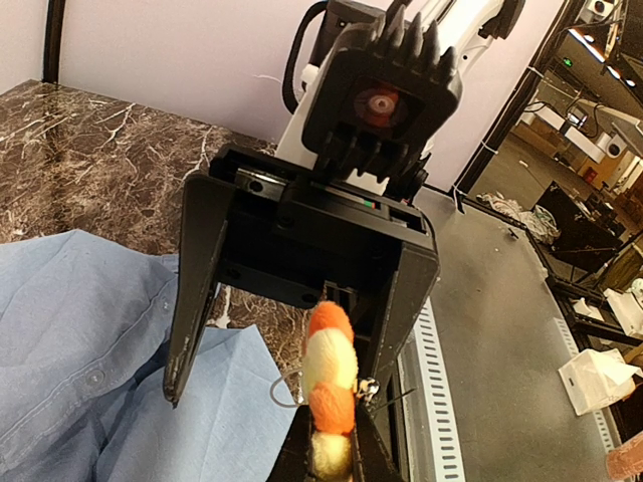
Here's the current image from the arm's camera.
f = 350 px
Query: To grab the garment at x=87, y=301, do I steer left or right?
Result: left
